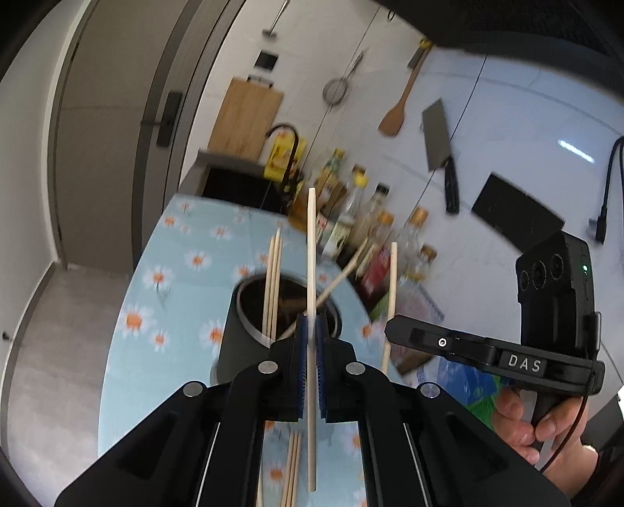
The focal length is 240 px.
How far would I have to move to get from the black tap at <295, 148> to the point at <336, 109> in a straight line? approx. 0.267 meters
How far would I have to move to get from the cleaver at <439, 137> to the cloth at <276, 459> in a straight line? approx. 0.643 meters
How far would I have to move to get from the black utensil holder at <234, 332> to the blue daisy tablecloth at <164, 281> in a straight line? approx. 0.264 meters
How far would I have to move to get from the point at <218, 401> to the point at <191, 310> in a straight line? approx. 0.327 meters
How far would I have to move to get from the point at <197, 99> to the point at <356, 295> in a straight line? approx. 1.061 meters
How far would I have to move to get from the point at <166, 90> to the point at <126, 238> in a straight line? approx. 0.859 meters
